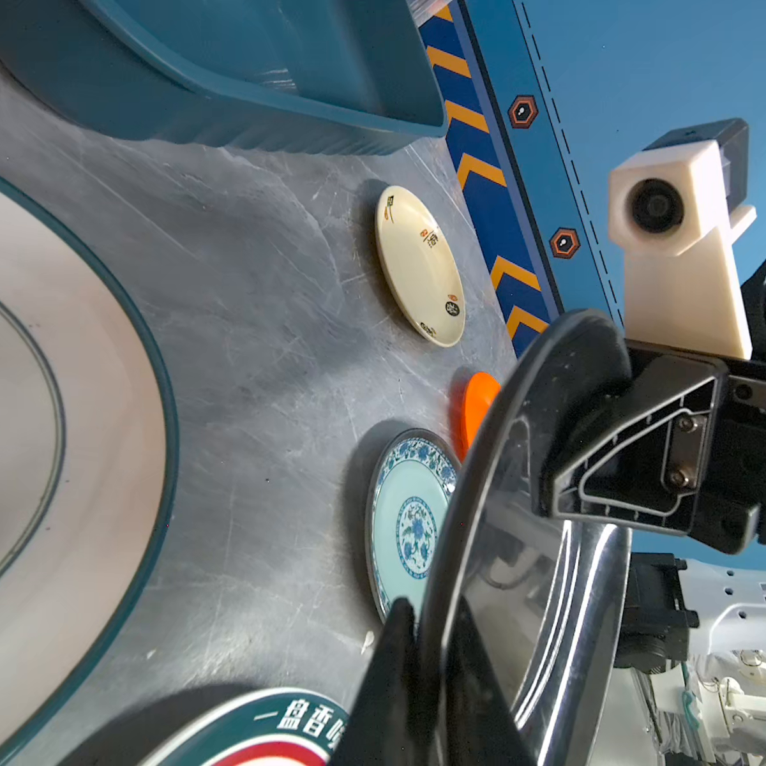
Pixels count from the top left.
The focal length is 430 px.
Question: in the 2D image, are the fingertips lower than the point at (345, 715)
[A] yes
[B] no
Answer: [B] no

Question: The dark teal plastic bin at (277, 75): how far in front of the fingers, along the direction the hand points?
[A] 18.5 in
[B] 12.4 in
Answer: [B] 12.4 in

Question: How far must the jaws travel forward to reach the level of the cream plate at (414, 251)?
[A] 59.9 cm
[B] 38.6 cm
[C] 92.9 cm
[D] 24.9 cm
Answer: [B] 38.6 cm

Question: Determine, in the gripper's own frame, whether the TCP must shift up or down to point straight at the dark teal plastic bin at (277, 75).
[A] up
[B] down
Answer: [A] up

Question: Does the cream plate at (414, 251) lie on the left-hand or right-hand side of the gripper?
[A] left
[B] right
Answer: [A] left

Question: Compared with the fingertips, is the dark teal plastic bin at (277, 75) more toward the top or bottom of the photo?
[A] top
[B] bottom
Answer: [A] top

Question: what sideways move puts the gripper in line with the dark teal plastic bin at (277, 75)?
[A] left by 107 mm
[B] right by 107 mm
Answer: [A] left by 107 mm

